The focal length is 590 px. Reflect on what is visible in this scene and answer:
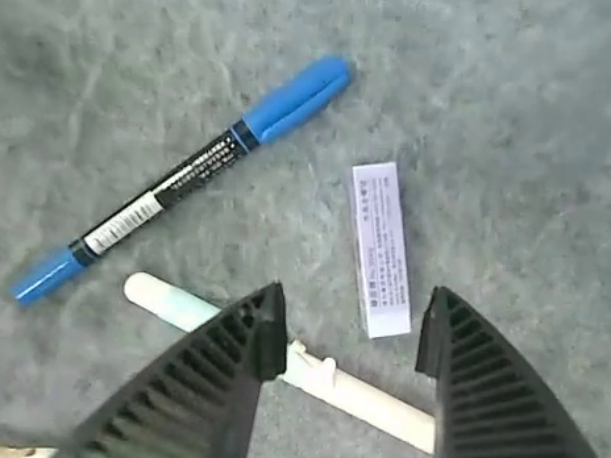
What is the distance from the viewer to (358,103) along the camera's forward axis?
21.9 cm

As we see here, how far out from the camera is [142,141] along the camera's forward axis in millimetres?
222

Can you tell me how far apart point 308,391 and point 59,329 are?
3.68 inches

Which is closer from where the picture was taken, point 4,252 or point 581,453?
point 581,453

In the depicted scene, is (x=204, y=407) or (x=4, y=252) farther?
(x=4, y=252)

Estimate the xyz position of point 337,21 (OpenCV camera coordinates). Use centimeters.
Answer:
(1.2, -7.7, 21.9)

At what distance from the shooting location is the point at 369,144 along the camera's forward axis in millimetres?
219

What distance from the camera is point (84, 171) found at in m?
0.223

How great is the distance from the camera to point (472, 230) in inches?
8.60

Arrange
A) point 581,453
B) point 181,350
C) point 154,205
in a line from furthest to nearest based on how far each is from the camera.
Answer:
point 154,205, point 181,350, point 581,453

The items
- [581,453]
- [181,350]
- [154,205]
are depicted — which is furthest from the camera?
[154,205]

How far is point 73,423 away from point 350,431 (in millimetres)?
102

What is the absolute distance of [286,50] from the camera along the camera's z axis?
0.721ft

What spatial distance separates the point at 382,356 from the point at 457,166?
76 mm

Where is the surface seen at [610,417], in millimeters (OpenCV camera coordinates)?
(114, 71, 219)

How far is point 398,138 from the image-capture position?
0.716ft

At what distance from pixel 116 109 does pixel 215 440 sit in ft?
0.530

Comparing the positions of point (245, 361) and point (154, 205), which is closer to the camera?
point (245, 361)

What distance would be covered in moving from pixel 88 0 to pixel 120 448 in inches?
7.34

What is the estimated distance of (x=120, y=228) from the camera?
0.216 meters

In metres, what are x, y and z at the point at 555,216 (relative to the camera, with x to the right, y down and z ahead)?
(0.093, -0.005, 0.217)

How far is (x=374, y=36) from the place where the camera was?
218 millimetres

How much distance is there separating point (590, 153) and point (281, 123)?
0.116 metres
